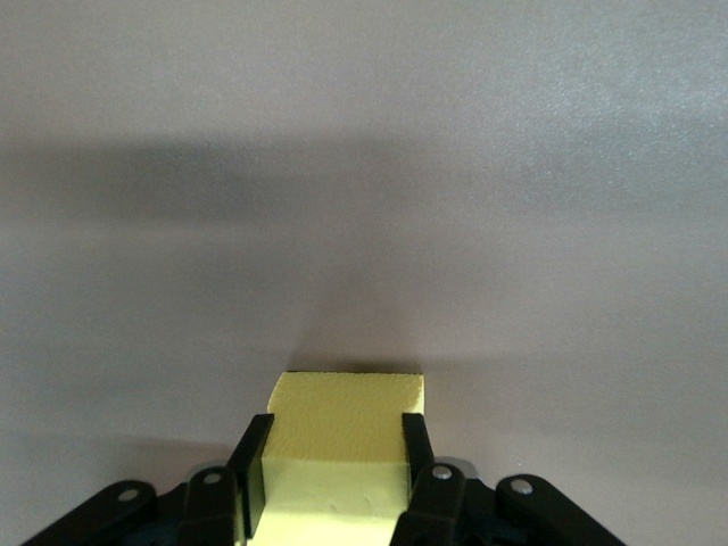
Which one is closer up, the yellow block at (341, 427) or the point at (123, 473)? the yellow block at (341, 427)
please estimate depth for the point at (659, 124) 5.7 in
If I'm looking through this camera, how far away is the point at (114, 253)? 7.2 in
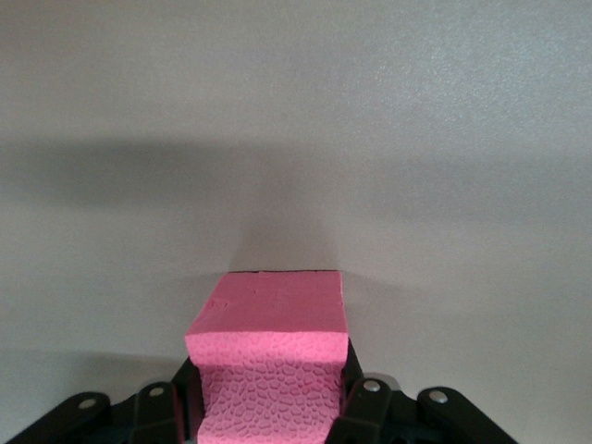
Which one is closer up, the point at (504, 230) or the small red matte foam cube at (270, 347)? the small red matte foam cube at (270, 347)
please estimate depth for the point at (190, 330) 5.1 in
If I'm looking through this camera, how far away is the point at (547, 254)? 6.8 in
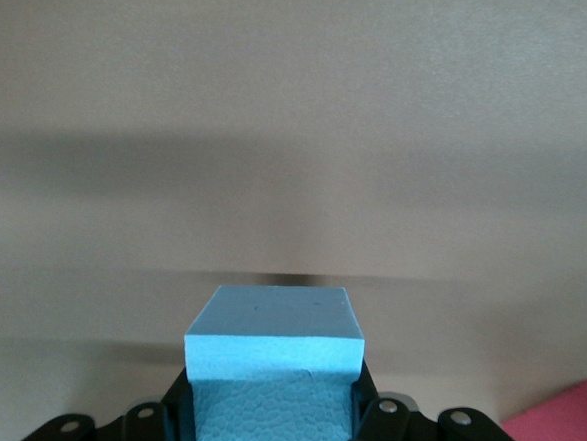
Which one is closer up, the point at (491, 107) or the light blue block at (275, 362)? the light blue block at (275, 362)
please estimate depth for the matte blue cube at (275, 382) 4.9 in
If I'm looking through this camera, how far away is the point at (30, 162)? 7.7 in
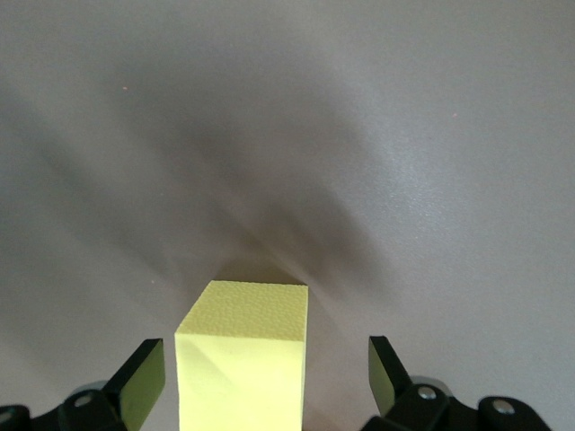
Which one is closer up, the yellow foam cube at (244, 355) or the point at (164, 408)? the yellow foam cube at (244, 355)
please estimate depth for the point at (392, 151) 7.3 in
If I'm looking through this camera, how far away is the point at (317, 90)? 7.1 in
